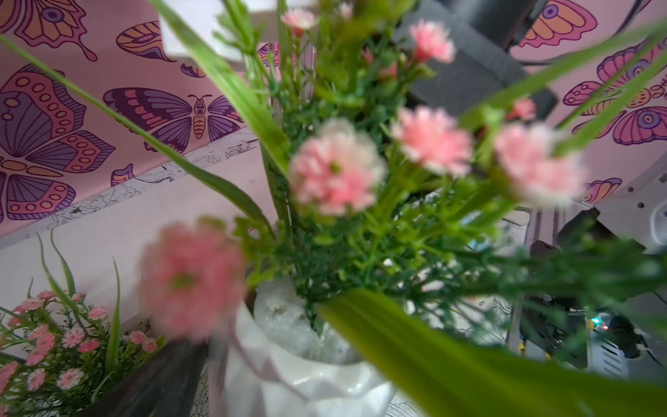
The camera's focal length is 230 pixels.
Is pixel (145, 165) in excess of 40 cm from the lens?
Yes.

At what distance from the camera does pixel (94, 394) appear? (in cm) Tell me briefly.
By my estimate, pixel (94, 394) is 15.5 cm from the camera.

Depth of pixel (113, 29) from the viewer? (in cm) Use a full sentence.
Seen from the camera, pixel (113, 29) lies at a depth of 41.4 cm.

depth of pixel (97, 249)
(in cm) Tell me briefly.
Pixel (97, 249) is at a depth of 30.7 cm.

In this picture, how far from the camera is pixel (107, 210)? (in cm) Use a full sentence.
The estimated depth of pixel (107, 210) from the camera is 35.5 cm.

